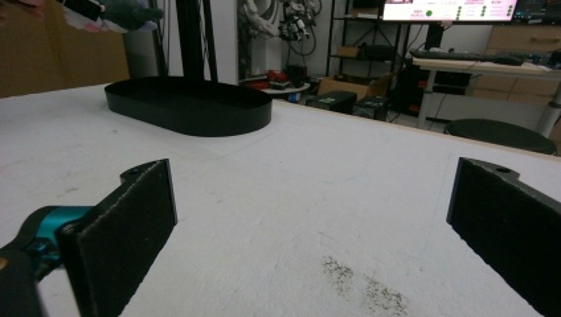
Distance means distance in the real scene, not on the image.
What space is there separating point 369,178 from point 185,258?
0.18 m

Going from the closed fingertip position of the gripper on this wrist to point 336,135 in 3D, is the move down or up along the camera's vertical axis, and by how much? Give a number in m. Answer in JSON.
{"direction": "up", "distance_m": 0.036}

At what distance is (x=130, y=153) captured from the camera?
12.19 inches

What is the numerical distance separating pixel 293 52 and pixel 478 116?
2.23 m

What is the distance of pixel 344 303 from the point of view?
151mm

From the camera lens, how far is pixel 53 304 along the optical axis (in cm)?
14.4

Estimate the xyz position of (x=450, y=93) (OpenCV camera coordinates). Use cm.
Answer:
(139.2, -53.2, 233.9)

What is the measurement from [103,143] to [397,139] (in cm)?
35.7

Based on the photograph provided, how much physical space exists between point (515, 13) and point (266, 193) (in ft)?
5.52

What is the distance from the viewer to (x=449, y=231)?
206 mm

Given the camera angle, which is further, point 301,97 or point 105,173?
point 301,97

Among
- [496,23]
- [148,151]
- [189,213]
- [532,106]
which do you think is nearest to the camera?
[189,213]

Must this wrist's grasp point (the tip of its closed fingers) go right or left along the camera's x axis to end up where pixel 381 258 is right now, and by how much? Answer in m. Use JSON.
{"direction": "right", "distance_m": 0.055}

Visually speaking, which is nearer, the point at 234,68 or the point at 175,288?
the point at 175,288

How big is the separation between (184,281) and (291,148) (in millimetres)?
203

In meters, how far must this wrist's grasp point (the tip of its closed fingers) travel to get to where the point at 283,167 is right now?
0.18

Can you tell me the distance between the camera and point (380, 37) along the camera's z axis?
300.1 cm

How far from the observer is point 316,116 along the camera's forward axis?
17.56 inches

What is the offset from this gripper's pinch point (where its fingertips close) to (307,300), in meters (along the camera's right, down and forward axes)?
(0.006, 0.069, 0.040)

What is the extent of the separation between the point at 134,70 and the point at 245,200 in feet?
7.65

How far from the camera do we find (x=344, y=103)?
1.78 metres

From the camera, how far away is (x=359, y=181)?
0.27m

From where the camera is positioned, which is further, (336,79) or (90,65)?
(336,79)

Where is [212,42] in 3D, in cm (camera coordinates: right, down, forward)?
(-11.1, -18.8, 46.8)

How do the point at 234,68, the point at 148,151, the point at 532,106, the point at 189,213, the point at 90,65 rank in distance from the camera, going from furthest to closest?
the point at 234,68, the point at 90,65, the point at 532,106, the point at 148,151, the point at 189,213

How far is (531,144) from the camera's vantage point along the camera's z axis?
900mm

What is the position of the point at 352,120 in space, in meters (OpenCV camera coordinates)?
(0.108, -0.056, 0.432)
